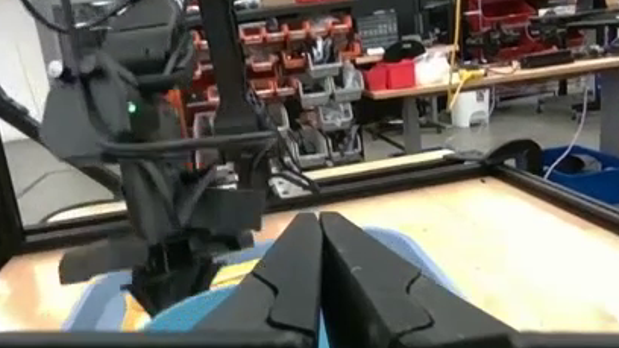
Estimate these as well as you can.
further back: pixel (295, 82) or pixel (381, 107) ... pixel (381, 107)
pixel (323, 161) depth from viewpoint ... 8 ft
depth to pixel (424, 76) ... 8 ft
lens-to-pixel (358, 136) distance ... 8 ft
